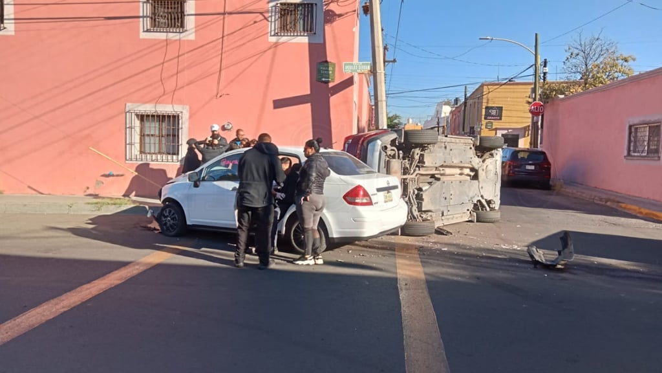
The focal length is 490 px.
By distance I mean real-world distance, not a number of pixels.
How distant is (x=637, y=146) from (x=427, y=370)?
47.1 ft

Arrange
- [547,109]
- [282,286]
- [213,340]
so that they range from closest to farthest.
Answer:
1. [213,340]
2. [282,286]
3. [547,109]

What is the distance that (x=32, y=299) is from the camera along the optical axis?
4.88m

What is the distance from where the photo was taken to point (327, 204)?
268 inches

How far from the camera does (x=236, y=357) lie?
3.69 m

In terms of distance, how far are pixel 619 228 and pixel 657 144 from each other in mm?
5146

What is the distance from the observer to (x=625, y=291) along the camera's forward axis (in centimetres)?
561

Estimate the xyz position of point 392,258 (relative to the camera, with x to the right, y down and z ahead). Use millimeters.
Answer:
(857, 1011, 6934)

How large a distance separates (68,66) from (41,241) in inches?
261

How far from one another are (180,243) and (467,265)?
4.32m

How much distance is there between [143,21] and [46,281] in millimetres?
8817

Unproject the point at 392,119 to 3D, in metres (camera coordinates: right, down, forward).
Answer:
(7.24, -7.85, 58.00)

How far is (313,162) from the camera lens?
6.18m

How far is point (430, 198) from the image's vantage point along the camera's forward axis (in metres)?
8.49

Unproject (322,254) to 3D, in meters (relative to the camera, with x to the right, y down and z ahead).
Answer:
(-0.12, 0.97, 7.07)

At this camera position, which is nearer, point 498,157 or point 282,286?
point 282,286

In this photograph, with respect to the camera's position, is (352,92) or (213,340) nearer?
(213,340)

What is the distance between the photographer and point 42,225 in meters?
9.23

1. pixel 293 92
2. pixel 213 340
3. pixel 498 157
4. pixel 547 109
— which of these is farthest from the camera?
pixel 547 109

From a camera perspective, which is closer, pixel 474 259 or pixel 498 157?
pixel 474 259

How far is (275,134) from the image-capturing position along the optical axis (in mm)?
12547

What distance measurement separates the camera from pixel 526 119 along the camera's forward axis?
3919cm

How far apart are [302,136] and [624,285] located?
8226mm
